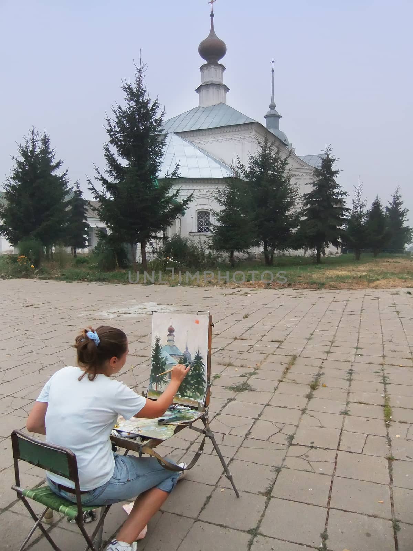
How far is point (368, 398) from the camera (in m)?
4.50
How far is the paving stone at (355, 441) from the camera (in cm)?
354.3
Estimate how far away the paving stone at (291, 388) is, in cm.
478.7
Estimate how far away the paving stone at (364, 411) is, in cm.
416.8
